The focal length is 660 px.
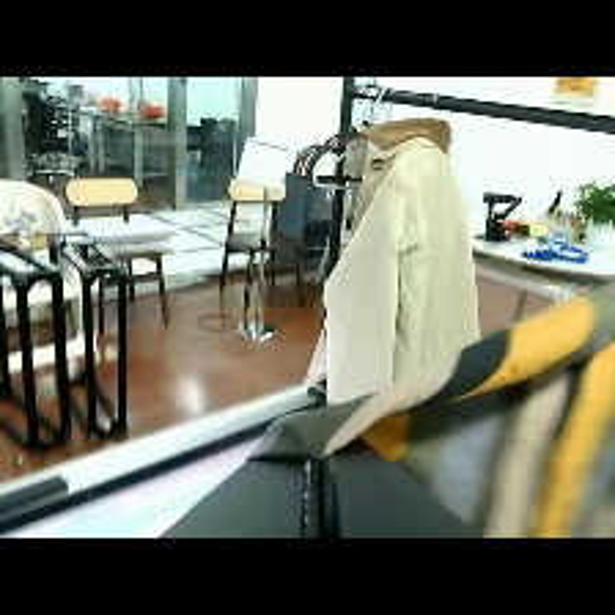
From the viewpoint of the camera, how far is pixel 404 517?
0.340ft

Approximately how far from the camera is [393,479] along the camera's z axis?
4.60 inches

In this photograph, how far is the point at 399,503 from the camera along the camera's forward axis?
4.26 inches

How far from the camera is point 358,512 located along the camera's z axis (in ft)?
0.35

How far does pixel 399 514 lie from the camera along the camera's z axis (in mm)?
105

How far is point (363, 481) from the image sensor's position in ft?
0.38

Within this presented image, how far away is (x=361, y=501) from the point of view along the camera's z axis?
110 mm

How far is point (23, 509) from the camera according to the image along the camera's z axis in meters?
0.13

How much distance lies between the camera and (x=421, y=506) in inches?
4.23

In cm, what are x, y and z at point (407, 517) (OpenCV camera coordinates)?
(1.9, 3.1, 10.4)
